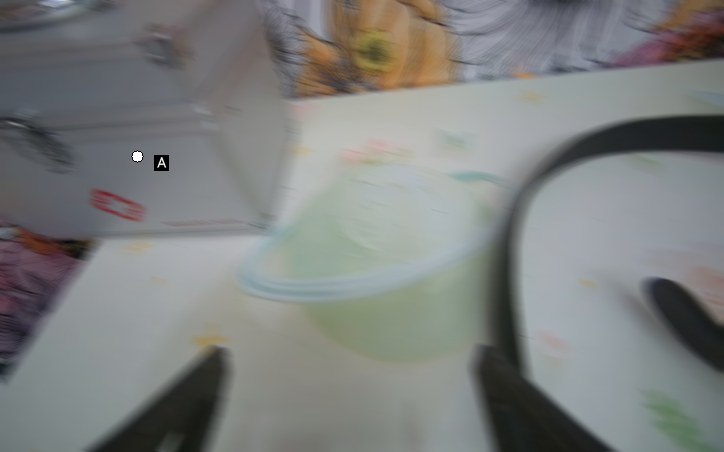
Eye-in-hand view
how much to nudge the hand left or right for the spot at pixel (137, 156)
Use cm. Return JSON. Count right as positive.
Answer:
{"right_cm": -14.3}
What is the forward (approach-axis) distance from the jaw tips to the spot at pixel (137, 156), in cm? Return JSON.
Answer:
{"value_cm": 10.5}
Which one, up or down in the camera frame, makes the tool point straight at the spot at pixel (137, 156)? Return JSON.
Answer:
{"value": "up"}
